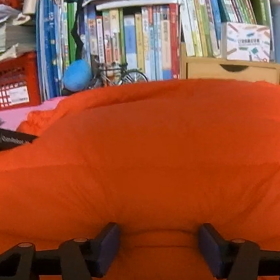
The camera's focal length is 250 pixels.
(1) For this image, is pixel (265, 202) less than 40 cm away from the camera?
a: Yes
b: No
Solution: a
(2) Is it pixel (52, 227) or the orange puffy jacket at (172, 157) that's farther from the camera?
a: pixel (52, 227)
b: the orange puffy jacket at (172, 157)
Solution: b
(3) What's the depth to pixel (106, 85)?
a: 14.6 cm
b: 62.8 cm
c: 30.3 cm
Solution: b
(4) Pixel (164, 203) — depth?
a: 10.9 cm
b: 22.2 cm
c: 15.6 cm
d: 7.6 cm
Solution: c
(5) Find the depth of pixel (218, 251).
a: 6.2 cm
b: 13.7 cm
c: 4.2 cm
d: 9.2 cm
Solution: d
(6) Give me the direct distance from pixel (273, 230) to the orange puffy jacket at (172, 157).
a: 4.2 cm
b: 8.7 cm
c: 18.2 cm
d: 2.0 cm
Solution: b
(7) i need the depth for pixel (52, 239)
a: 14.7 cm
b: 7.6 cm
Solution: a
